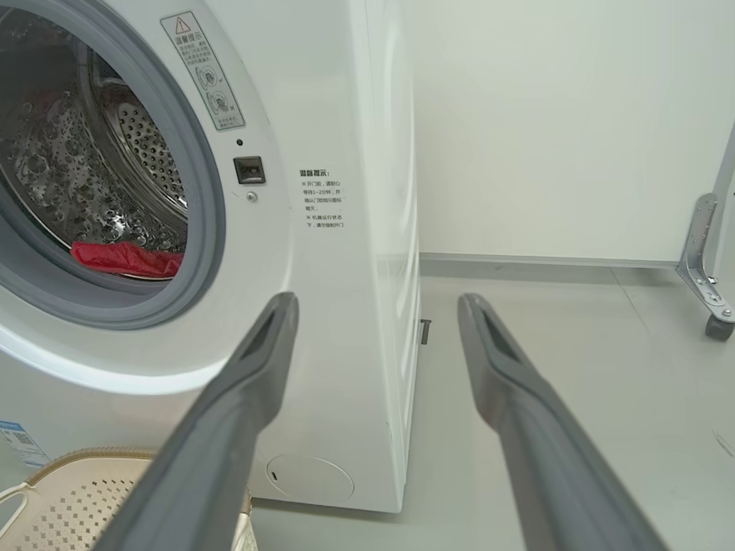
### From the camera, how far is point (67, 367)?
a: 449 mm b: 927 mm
a

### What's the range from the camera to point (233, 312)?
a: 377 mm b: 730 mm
a

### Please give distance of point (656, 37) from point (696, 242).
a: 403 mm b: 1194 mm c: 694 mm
a

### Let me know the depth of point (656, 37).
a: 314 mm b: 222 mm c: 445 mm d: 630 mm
d

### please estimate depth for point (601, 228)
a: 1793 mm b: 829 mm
b

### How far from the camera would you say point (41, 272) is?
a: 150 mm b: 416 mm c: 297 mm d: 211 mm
b

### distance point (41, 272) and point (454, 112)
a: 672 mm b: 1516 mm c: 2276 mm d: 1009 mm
a

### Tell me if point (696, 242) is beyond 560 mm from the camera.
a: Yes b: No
a

